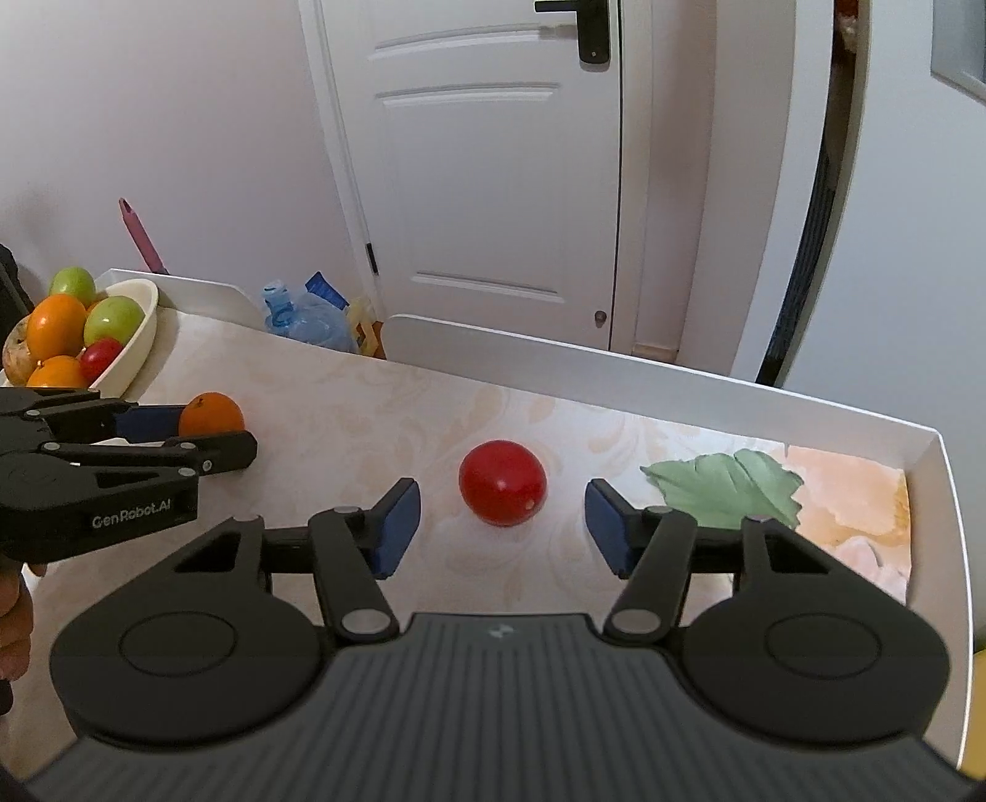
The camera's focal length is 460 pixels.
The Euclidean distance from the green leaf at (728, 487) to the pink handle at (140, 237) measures 68.1 cm.
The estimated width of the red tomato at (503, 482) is 3.4 cm.
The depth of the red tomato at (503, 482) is 16.1 cm.
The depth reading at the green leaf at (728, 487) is 16.9 cm.
